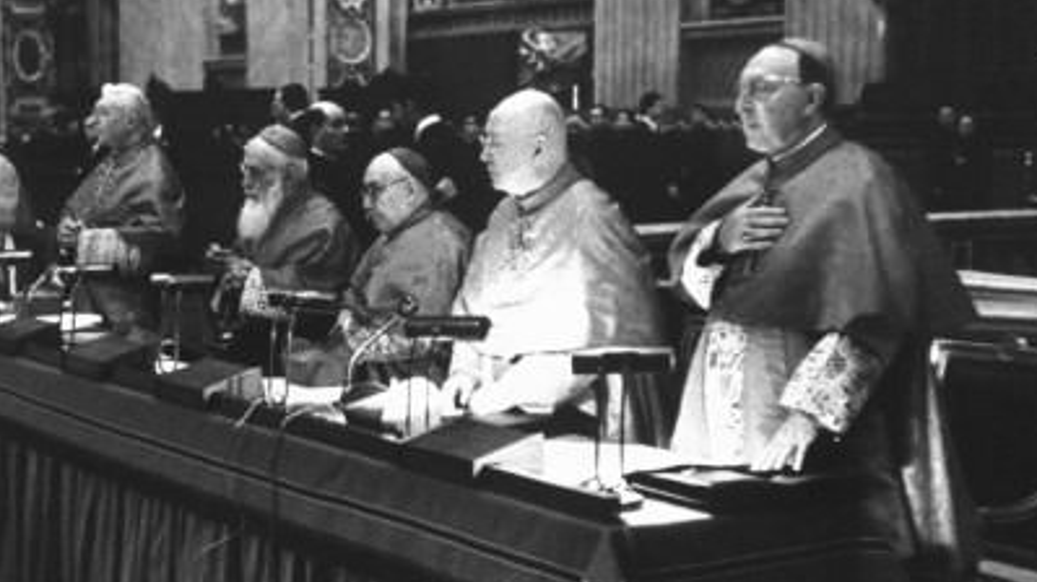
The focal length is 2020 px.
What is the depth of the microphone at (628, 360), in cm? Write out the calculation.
Edge pixels: (571, 361), (674, 358)
Real span across the line of sight ~ 20.0 cm
Span in the image = sqrt((674 - 571)**2 + (361 - 358)**2) = 103 px
Distance = focal length * real span / span in the image = 2020 * 20.0 / 103 = 392.2 cm
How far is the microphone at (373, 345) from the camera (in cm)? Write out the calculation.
Edge pixels: (347, 306), (347, 403)
Real span across the line of sight ~ 26.4 cm
Span in the image = 403 - 306 = 97 px
Distance = focal length * real span / span in the image = 2020 * 26.4 / 97 = 549.8 cm
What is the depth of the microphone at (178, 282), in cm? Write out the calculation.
Edge pixels: (149, 281), (215, 282)
Real span across the line of sight ~ 19.9 cm
Span in the image = sqrt((215 - 149)**2 + (282 - 281)**2) = 66 px
Distance = focal length * real span / span in the image = 2020 * 19.9 / 66 = 609.1 cm
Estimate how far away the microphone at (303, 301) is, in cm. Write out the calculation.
Edge pixels: (264, 301), (342, 304)
Real span across the line of sight ~ 21.1 cm
Span in the image = sqrt((342 - 264)**2 + (304 - 301)**2) = 78 px
Distance = focal length * real span / span in the image = 2020 * 21.1 / 78 = 546.4 cm
